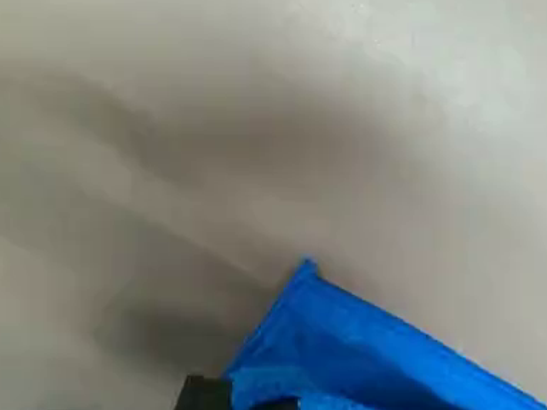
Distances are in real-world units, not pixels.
### Distance from the point at (161, 399) to the point at (534, 306)? No need to be exact. Don't use digits.
Seven inches.

### Estimate, in the real 3D scene, the distance from the point at (516, 366) to the point at (445, 266). No need to be exact. Don't use digits.
Two inches.

### What's the distance from my viewpoint to the point at (210, 245)? No need to be exact. Don't use digits.
Nine inches.

### Estimate the distance between the camera and the point at (445, 266). No need to be exact. Don't use digits.
Nine inches.

